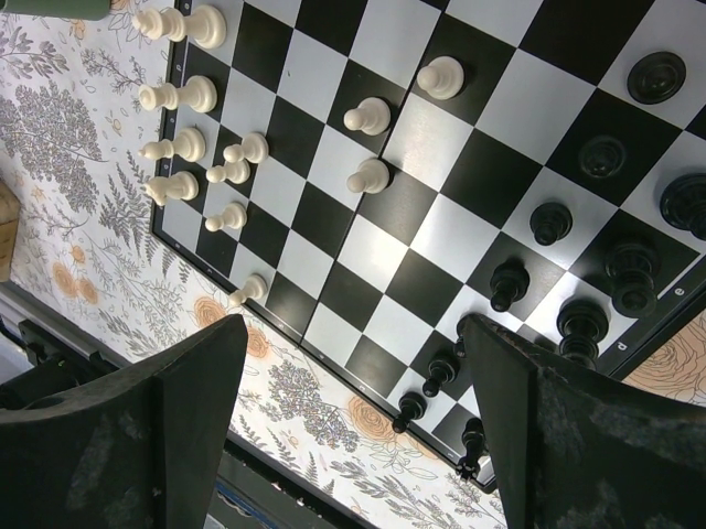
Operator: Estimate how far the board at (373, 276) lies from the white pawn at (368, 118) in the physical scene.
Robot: 8.1 centimeters
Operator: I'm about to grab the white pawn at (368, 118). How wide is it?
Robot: 1.5 centimeters
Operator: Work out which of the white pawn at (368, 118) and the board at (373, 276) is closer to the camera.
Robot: the white pawn
